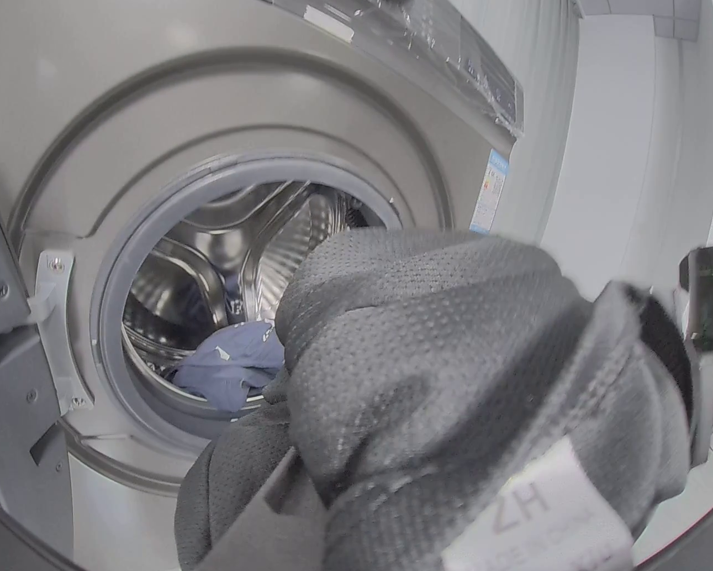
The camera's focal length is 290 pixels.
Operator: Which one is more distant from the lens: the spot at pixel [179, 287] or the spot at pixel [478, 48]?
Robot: The spot at pixel [179, 287]
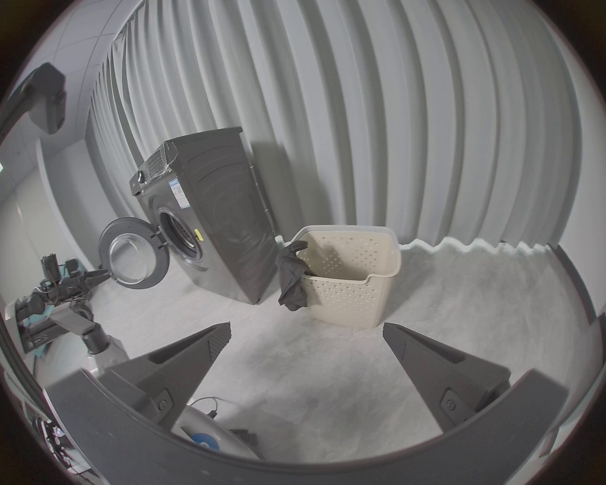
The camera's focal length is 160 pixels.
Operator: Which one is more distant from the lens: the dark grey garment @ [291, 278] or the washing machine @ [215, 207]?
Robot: The washing machine
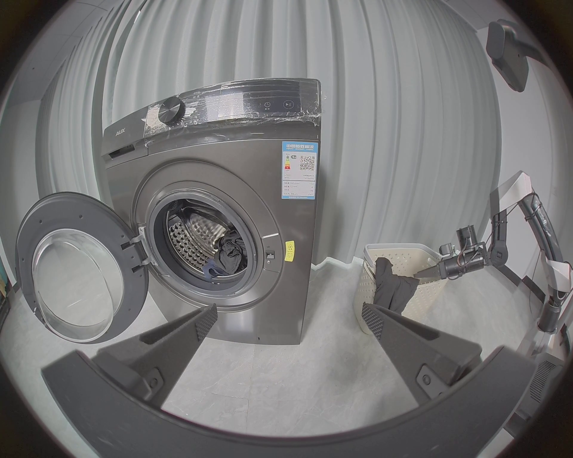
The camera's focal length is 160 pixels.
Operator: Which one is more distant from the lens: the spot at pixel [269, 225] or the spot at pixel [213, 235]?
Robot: The spot at pixel [213, 235]
